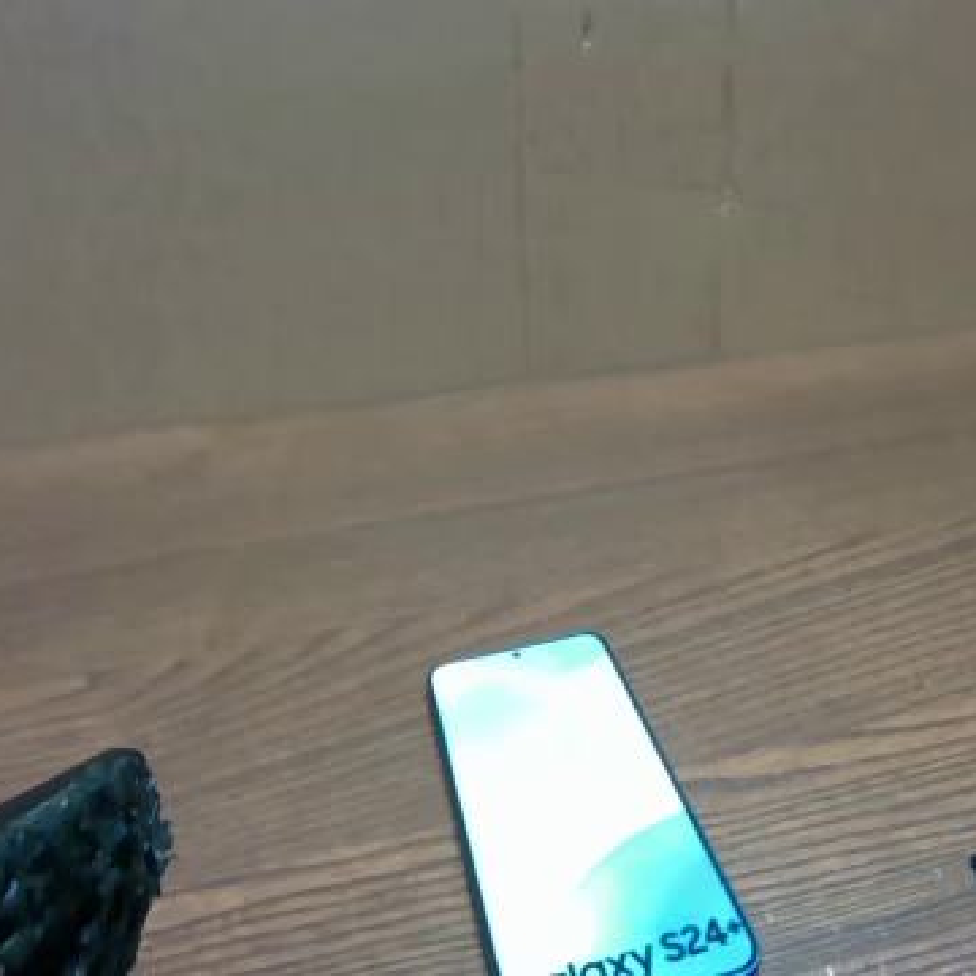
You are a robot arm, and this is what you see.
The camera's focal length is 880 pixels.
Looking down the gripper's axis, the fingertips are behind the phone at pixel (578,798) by 152 mm.
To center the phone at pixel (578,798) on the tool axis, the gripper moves 4 mm to the left and 153 mm down.
